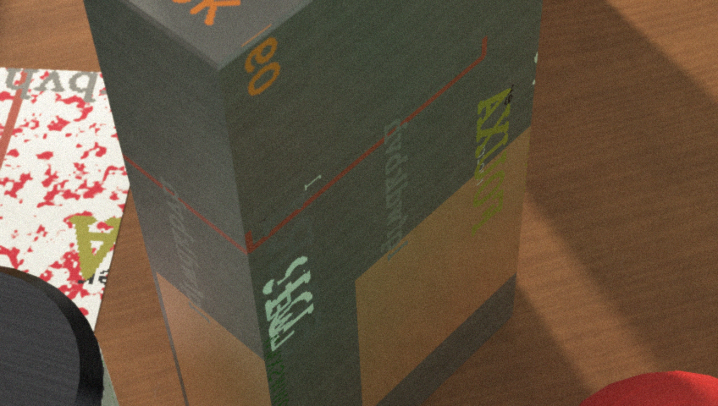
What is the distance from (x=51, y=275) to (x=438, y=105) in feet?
0.592

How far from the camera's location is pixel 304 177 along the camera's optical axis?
0.294 metres

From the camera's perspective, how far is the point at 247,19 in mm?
257

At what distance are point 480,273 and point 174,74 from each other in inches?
6.13

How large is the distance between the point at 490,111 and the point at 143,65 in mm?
103

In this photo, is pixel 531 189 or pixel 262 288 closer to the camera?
pixel 262 288

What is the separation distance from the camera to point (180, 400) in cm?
42.4

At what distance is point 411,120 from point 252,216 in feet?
0.160

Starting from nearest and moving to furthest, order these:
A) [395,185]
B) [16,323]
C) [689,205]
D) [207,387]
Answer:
[16,323], [395,185], [207,387], [689,205]

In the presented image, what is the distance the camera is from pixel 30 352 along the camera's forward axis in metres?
0.291

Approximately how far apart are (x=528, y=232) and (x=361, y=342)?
0.370ft

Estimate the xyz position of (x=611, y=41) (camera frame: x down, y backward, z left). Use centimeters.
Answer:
(-5.8, -50.9, -9.0)

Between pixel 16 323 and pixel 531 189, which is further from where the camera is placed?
pixel 531 189

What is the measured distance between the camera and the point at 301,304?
1.065 feet

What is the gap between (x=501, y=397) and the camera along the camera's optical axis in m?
0.421

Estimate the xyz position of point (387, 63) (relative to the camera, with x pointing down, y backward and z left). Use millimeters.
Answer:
(-29, -294, -6)

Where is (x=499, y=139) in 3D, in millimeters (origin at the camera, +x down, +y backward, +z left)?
(-16, -358, -35)

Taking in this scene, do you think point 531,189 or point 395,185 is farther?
point 531,189

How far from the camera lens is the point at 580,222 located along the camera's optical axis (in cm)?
46.0

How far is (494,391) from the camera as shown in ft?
1.385

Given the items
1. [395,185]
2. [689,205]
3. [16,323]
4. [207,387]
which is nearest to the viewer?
[16,323]

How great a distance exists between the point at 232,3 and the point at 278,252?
64mm

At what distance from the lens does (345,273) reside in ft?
1.093
